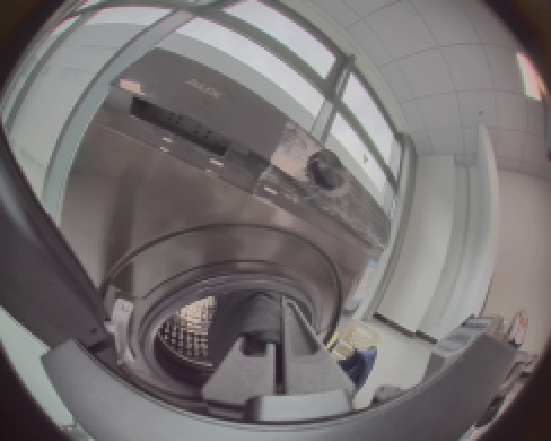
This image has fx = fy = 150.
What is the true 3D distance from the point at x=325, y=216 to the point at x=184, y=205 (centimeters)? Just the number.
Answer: 18.6
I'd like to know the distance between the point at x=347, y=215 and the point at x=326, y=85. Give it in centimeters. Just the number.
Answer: 149.8
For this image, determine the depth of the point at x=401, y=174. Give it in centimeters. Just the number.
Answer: 168.0
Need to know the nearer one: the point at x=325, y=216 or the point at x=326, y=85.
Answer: point at x=325, y=216
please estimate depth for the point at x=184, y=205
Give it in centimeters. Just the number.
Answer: 13.7
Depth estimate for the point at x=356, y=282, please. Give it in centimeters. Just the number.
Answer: 29.9
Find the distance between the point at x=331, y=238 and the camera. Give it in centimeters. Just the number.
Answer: 23.3
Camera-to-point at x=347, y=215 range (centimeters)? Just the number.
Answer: 23.2
